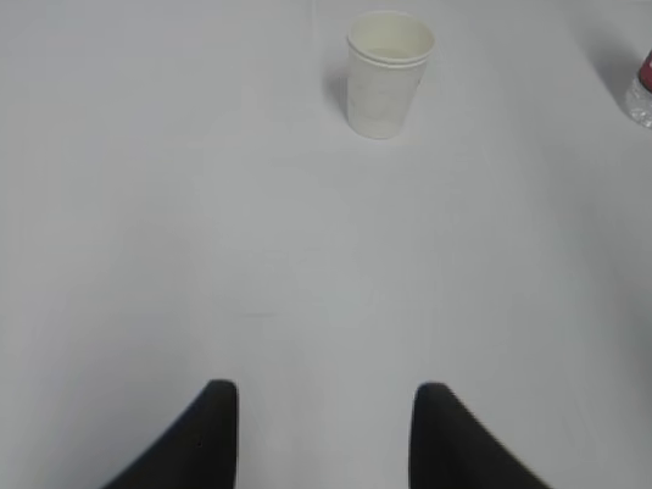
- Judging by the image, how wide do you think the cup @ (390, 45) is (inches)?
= 2.3
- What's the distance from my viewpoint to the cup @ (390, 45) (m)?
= 0.520
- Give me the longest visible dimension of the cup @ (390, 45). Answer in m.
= 0.103
